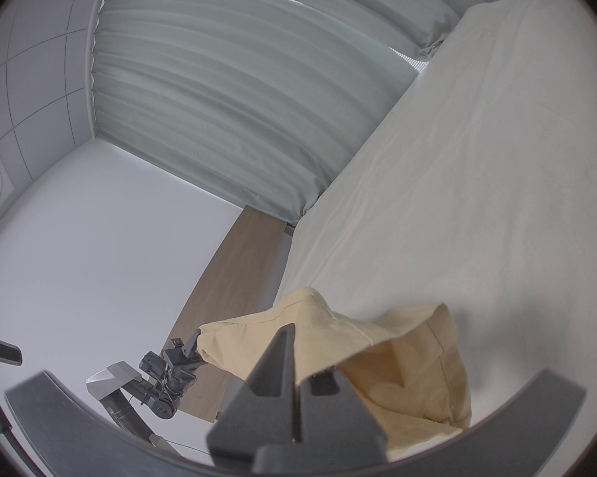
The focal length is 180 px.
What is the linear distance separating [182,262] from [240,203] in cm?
68.0

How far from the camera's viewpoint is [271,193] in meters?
1.42

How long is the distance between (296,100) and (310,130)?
200mm

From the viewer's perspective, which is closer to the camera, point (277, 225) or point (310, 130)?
point (310, 130)

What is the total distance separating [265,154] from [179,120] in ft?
2.41

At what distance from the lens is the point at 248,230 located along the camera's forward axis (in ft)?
4.55

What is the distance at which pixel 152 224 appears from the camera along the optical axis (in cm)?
113.0

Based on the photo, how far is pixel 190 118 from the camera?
1.02 m

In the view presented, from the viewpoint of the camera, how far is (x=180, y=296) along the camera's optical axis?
38.88 inches

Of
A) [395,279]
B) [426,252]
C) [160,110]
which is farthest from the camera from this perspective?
[160,110]

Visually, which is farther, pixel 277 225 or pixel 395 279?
pixel 277 225

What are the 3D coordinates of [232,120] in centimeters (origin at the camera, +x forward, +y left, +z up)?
(101.3, 43.4, 77.4)

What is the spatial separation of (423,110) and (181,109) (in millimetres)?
1462

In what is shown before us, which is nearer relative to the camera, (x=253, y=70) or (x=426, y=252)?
(x=426, y=252)

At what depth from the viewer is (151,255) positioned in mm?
1028

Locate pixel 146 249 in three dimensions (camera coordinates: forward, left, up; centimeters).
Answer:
(102.7, 105.7, -8.6)

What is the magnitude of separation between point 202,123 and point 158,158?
24.28 inches

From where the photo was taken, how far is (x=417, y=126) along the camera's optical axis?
0.50 meters

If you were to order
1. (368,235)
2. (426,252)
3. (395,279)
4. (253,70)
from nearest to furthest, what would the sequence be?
(426,252) → (395,279) → (368,235) → (253,70)

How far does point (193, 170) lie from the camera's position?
1335 mm

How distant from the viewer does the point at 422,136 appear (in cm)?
45.3

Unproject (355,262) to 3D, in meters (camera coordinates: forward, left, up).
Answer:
(0.533, -0.173, -0.074)

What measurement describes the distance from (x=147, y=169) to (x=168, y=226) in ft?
2.37
